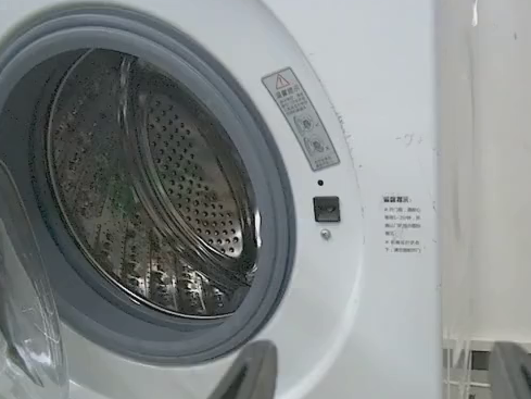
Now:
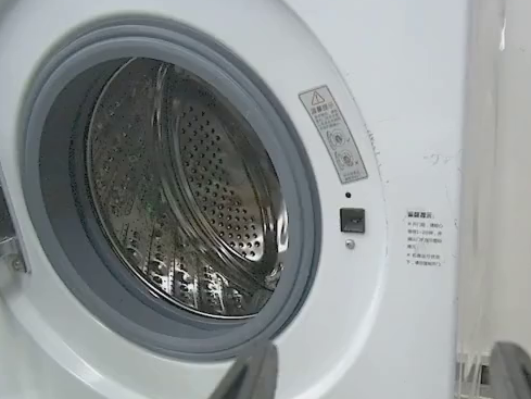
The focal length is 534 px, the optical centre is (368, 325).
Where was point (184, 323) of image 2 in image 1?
[162, 326]
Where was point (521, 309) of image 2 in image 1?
[509, 292]
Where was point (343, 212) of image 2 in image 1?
[316, 201]
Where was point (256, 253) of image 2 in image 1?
[236, 249]
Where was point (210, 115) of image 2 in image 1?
[178, 109]
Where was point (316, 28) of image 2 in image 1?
[276, 7]
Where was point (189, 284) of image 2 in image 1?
[167, 284]
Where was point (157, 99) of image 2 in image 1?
[123, 95]
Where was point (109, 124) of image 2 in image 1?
[70, 122]
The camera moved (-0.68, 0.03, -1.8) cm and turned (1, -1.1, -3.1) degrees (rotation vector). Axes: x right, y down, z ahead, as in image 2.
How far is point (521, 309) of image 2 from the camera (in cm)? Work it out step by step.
In image 1: (509, 292)
Lens distortion: small
Corrected for the turn = (509, 292) rotated by (-1, 1.1, 3.1) degrees = (521, 309)
Parallax in x = 521 - 521 = 0 px, too small to triangulate
Depth by eye ~ 100.4 cm
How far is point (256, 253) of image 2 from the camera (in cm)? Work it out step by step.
In image 1: (236, 249)
Lens distortion: small
Corrected for the turn = (236, 249) rotated by (-1, 1.1, 3.1) degrees = (251, 252)
Parallax in x = 251 - 256 = -5 px, too small to triangulate
Depth by eye ~ 94.4 cm
